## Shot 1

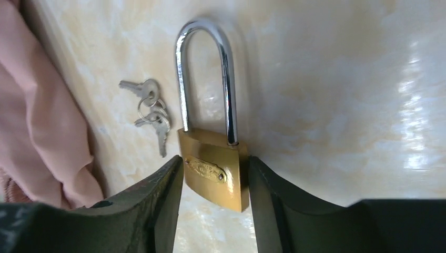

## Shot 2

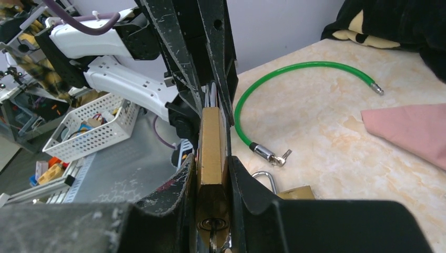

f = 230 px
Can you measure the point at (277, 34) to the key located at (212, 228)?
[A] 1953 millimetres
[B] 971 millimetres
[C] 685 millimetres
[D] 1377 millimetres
C
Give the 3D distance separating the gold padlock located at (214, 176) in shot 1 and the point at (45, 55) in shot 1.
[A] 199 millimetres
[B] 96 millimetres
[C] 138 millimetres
A
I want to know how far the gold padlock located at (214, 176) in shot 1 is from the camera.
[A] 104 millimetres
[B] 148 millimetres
B
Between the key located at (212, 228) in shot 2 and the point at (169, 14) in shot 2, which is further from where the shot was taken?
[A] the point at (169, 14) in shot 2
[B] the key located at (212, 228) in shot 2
A
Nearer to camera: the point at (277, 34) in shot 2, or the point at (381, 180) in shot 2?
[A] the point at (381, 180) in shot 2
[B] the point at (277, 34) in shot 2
A
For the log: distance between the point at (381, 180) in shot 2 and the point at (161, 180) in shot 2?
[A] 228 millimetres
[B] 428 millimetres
B
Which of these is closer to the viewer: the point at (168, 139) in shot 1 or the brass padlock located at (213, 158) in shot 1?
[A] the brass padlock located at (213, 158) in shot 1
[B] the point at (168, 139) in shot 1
A
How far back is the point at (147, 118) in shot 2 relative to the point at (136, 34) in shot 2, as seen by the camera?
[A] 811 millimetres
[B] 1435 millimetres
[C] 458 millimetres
C
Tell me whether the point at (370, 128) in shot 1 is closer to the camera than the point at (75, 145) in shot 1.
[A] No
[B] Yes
B
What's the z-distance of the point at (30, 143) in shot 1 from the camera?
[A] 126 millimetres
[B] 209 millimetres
B
